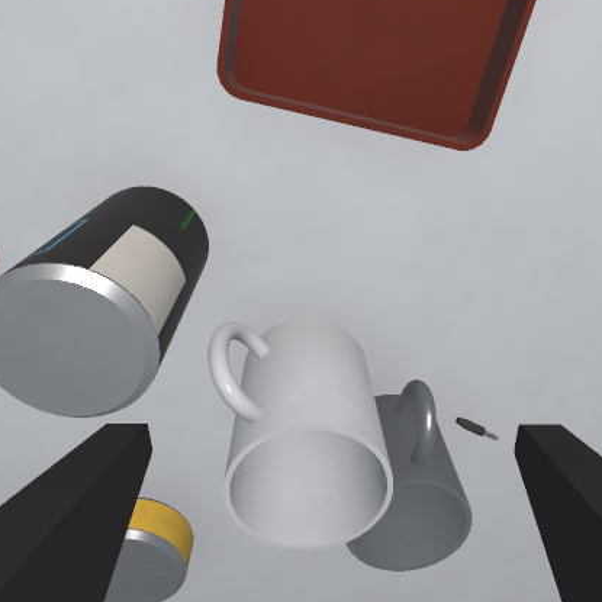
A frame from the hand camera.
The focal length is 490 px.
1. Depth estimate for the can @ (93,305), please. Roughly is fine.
Around 7in
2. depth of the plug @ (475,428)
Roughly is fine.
Around 14in
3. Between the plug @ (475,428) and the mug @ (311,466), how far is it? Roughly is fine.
Around 5in
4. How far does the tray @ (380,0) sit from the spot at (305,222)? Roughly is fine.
Around 5in
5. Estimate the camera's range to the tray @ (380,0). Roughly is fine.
Around 9in
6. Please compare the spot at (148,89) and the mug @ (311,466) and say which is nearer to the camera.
The spot at (148,89)
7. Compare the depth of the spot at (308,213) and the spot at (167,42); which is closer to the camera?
The spot at (167,42)
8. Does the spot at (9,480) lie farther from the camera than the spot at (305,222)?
Yes
